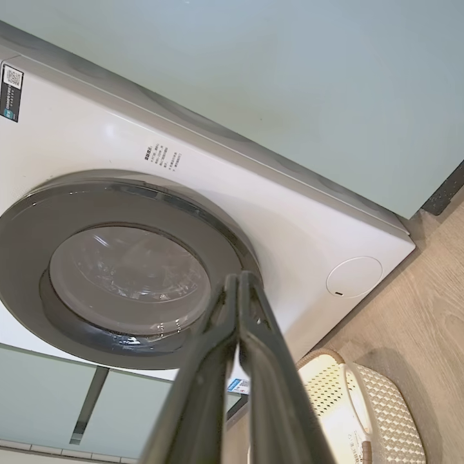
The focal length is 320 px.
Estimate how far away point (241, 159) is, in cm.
46.7
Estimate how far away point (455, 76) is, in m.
0.423
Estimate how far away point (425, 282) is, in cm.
58.1
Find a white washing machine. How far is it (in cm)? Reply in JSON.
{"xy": [100, 202], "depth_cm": 45.7}
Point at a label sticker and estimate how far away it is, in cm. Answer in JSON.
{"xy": [12, 75], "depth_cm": 38.2}
